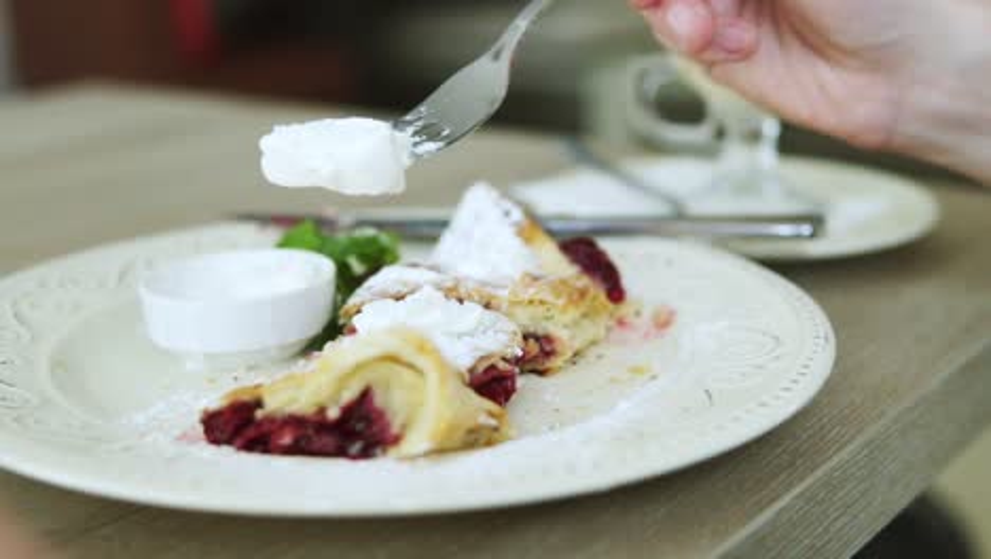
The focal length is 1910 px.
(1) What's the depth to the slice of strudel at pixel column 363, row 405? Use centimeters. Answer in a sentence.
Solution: From the look of it, the slice of strudel at pixel column 363, row 405 is 53.9 centimetres from the camera.
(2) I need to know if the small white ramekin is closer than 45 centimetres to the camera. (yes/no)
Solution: No
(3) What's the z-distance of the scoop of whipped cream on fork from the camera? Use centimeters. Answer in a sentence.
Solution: The scoop of whipped cream on fork is at a depth of 58.2 centimetres.
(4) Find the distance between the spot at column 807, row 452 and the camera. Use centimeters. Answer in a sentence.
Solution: Along the camera's viewing axis, the spot at column 807, row 452 is 56.1 centimetres out.
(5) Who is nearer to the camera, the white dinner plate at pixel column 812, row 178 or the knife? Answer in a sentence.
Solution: Of the white dinner plate at pixel column 812, row 178 and the knife, the shallower in depth is the knife.
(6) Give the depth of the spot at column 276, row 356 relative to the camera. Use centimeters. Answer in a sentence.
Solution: The camera depth at the spot at column 276, row 356 is 62.3 centimetres.
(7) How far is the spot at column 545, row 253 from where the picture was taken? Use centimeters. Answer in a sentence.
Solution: From the lens, the spot at column 545, row 253 is about 64.4 centimetres away.
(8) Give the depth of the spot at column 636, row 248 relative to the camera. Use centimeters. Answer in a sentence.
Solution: The camera's distance to the spot at column 636, row 248 comes out to 70.0 centimetres.
